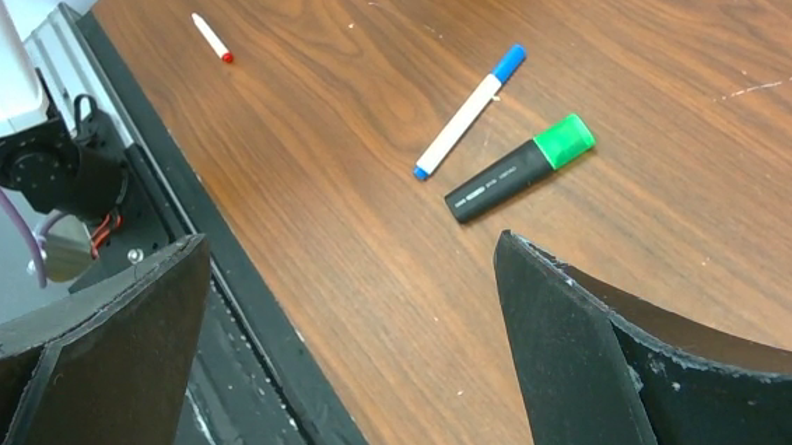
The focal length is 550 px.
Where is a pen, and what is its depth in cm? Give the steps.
Pixel: (445, 142)
Edges: (416, 177), (521, 47)
Apparent size = √((521 − 416)² + (177 − 47)²) = 167 px
Physical size ≈ 12.4 cm
Distance = focal length × physical size ÷ apparent size = 550 × 12.4 ÷ 167 = 40.8 cm
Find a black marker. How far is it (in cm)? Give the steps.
Pixel: (570, 139)
Edges: (451, 212), (586, 127)
Apparent size = √((586 − 451)² + (212 − 127)²) = 160 px
Physical size ≈ 10.5 cm
Distance = focal length × physical size ÷ apparent size = 550 × 10.5 ÷ 160 = 36.1 cm
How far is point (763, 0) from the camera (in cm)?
35.8
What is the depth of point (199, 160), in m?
0.51
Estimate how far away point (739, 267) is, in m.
0.32
